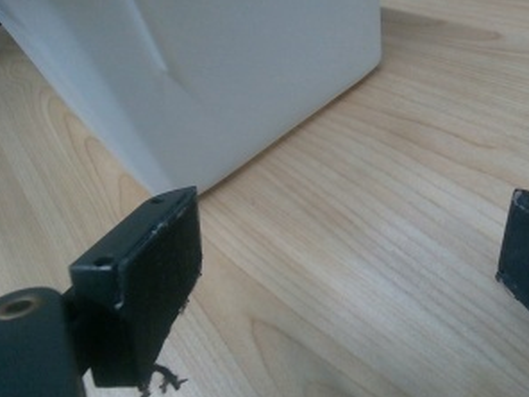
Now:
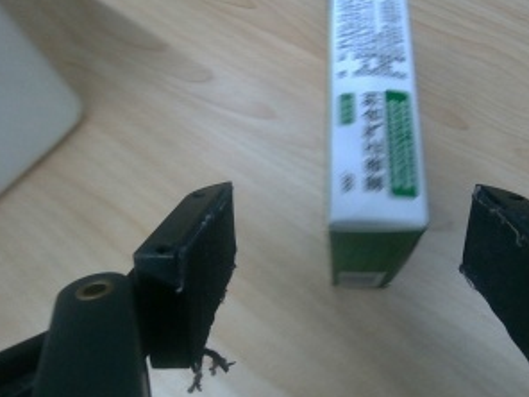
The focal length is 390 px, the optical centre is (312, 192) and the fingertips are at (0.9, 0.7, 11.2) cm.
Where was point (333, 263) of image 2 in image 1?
out of view
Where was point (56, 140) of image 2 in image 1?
[358, 79]
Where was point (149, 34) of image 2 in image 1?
[422, 17]
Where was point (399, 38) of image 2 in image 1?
out of view
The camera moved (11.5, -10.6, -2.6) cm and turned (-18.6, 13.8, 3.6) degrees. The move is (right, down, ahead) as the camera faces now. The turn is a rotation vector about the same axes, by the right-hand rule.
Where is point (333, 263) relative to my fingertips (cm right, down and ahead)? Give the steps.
In image 1: out of view, so can't triangulate
Depth by eye ≈ 14.6 cm
Right of the camera = (x - centre x) * depth / focal length = (333 - 312) * 14.6 / 390 = 0.8 cm
Down from the camera = (y - centre y) * depth / focal length = (263 - 192) * 14.6 / 390 = 2.7 cm
Offset = (right, down, depth) - fingertips = (0.8, 2.7, 14.6) - (0.9, 0.7, 11.2) = (-0.1, 2.0, 3.4) cm
Between the fingers? no
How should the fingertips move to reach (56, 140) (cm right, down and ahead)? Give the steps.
In image 1: (358, 79)
Lens distortion: small
With the camera's turn undone = (358, 79) rotated by (18.6, -13.8, -3.6) degrees = (250, -80)
Shift in y = -80 - 140 = -220 px
Pixels from centre = -80 - 192 = -272 px
Depth = (focal length * move down - pixels from centre * move ahead) / shift = (390 * (-10.6) - (-272) * (-2.6)) / (-220) = (-4134 - 707.2) / (-220) = -4841.2 / (-220) = 22.0 cm
Right of the camera ≈ -14.6 cm
Down from the camera ≈ -3.0 cm
Offset = (right, down, depth) - fingertips = (-14.6, -3.0, 22.0) - (0.9, 0.7, 11.2) = (-15.5, -3.7, 10.8) cm
Between the fingers? no
